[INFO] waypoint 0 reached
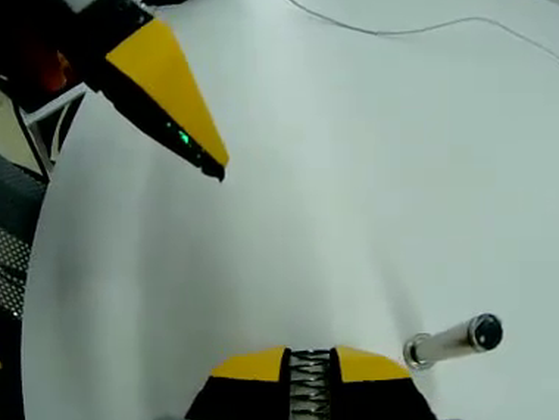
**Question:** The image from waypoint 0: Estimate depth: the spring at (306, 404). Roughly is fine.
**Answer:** roughly 10 centimetres

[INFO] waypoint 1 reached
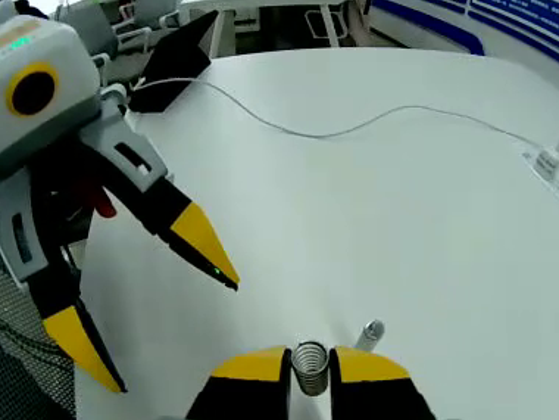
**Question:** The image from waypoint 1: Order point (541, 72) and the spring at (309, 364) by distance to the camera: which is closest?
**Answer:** the spring at (309, 364)

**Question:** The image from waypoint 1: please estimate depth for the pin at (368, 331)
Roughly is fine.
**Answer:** roughly 15 centimetres

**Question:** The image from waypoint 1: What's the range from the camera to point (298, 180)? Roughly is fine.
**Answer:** roughly 33 centimetres

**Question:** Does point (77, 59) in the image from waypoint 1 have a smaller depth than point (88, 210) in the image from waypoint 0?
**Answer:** yes

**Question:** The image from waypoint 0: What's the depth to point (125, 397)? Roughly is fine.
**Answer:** roughly 11 centimetres

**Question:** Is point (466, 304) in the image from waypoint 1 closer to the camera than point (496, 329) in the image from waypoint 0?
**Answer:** no

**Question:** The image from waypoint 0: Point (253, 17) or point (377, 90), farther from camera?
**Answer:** point (253, 17)

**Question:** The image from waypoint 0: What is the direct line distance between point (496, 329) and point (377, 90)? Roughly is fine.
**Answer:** roughly 19 centimetres

